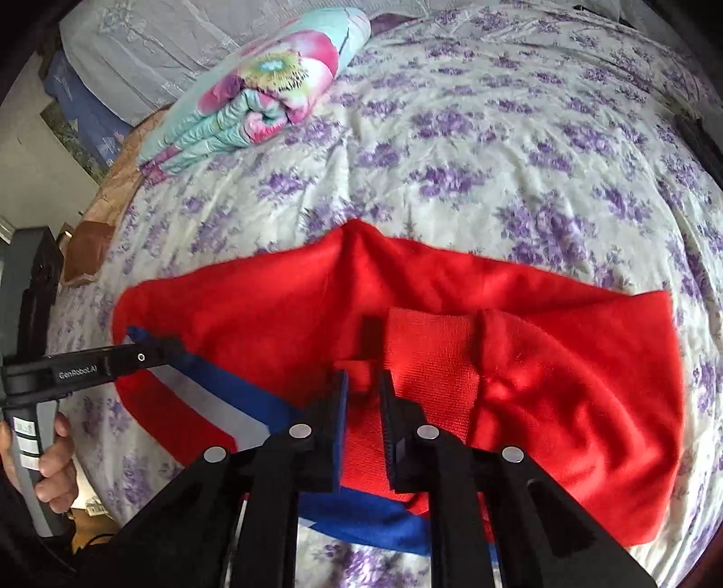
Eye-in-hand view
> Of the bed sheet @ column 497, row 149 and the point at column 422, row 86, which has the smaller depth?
the bed sheet @ column 497, row 149
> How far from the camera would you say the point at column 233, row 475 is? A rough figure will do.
6 cm
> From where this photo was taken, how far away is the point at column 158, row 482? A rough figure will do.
15 cm
